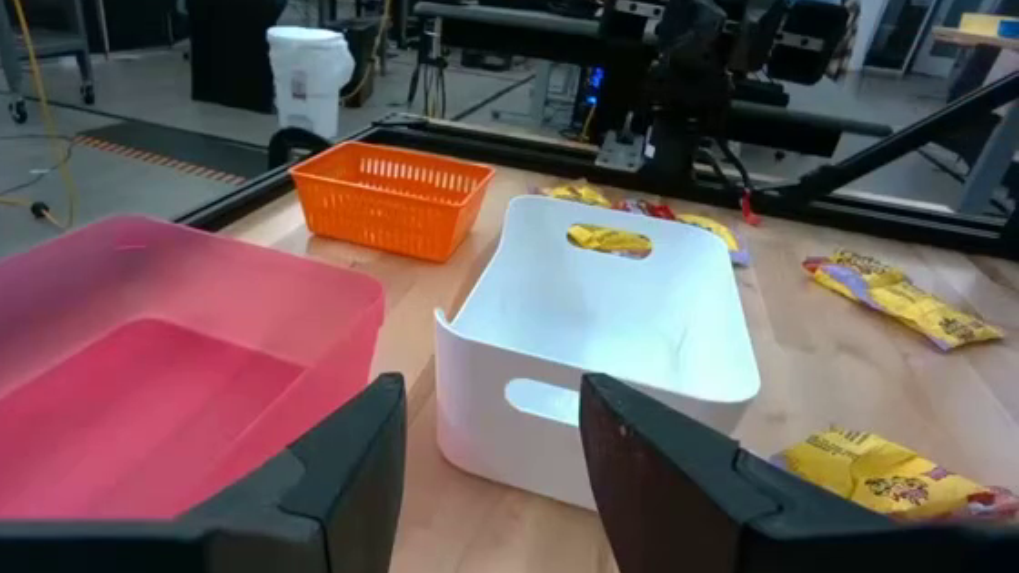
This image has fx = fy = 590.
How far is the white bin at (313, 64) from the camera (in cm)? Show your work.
Actual size ≈ 44.1 cm
Opposite edges: (273, 79), (344, 84)
Apparent size = √((344 - 273)² + (84 - 79)²) = 71 px
Depth = focal length · actual size / apparent size = 590 · 44.1 / 71 = 366.5 cm
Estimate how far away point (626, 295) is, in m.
0.411
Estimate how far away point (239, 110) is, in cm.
410.2
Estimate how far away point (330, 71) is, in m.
3.584
